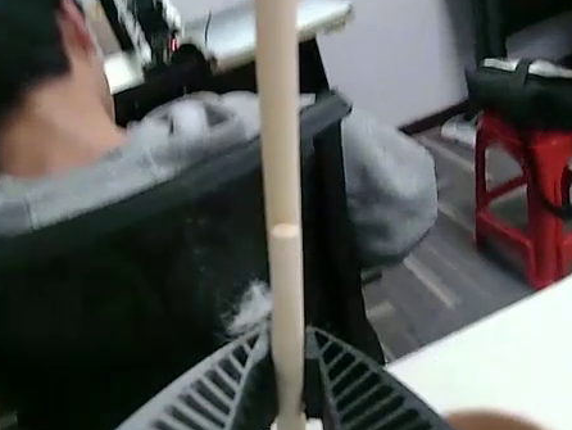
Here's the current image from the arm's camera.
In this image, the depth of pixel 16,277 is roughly 0.51m.
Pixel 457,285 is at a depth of 1.54m.
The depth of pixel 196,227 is 0.52m.
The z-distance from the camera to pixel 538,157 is 1.27m.
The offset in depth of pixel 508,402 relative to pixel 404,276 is -1.26m.
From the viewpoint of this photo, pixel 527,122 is 1.26m away.
